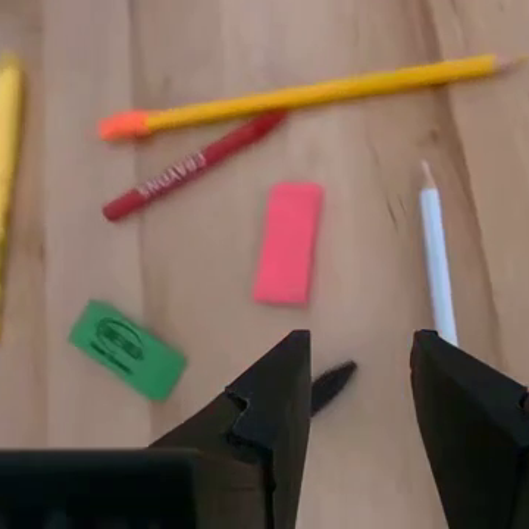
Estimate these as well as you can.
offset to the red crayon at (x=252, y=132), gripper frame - left: 4.0 cm, then up: 3.9 cm, then forward: 11.3 cm
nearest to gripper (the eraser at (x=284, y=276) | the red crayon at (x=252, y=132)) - the eraser
